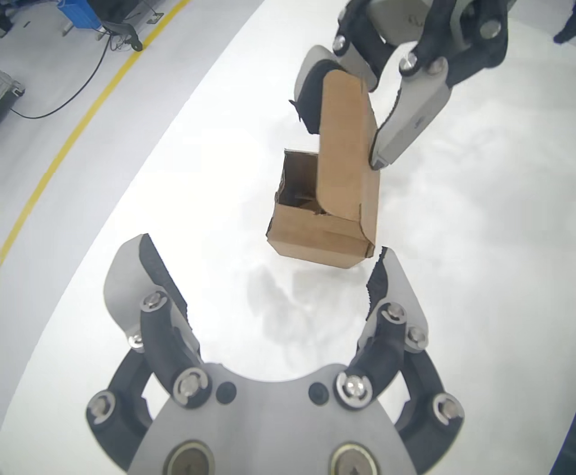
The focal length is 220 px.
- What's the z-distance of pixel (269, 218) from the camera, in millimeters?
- about 267 millimetres
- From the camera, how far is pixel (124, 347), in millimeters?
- about 260 millimetres
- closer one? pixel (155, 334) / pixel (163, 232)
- pixel (155, 334)
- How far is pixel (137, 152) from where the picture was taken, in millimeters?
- about 1189 millimetres
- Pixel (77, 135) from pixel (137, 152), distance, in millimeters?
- about 603 millimetres
